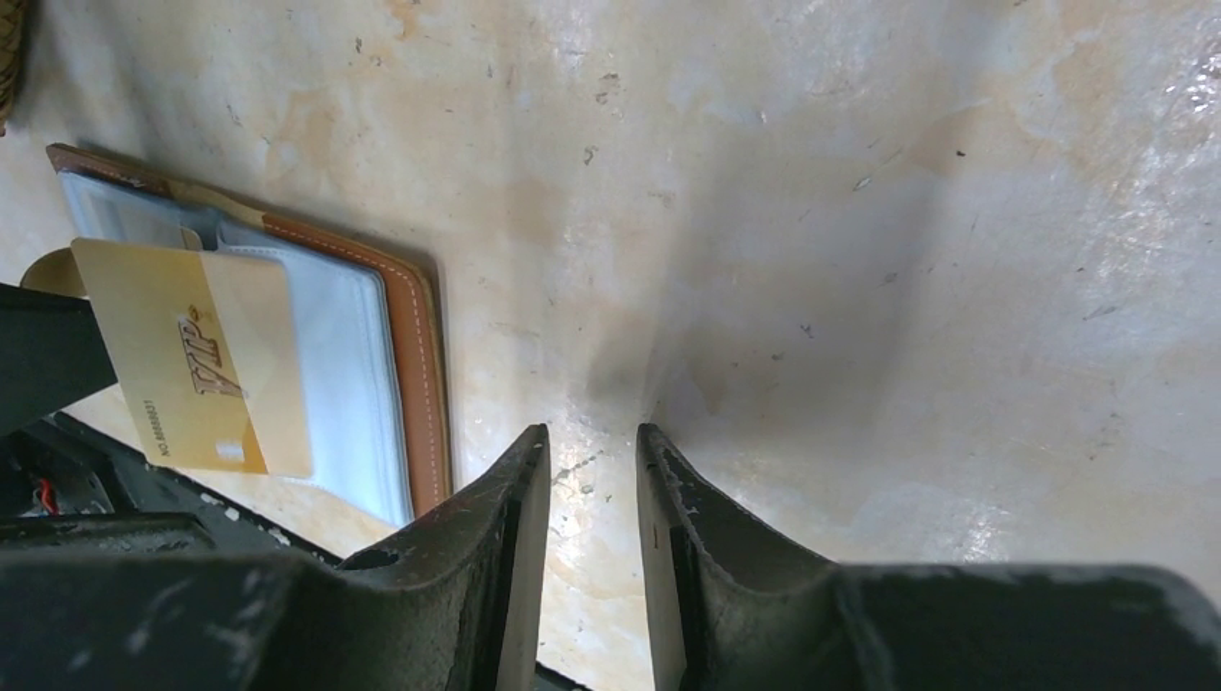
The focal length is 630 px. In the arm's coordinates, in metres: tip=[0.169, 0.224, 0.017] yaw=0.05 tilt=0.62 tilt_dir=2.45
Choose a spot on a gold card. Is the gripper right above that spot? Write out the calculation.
Gold card: at (192, 308)
Spot straight below the gripper: (608, 421)
Error right in the picture ~ -0.120 m
Error up in the picture ~ 0.015 m
Picture right, in the arm's axes = (cos(yaw), sin(yaw)) = (cos(0.05), sin(0.05)) = (0.999, 0.050)
Picture up, in the arm's axes = (-sin(yaw), cos(yaw)) = (-0.050, 0.999)
Move = error right * picture right + error up * picture up = -0.120 * (0.999, 0.050) + 0.015 * (-0.050, 0.999) = (-0.121, 0.009) m
Target = tip + move = (0.169, 0.224) + (-0.121, 0.009) = (0.048, 0.233) m
Length of the move = sqrt((-0.121)**2 + 0.009**2) = 0.121 m
Lined up (within 0.02 m)? 0.121 >= 0.02, so no
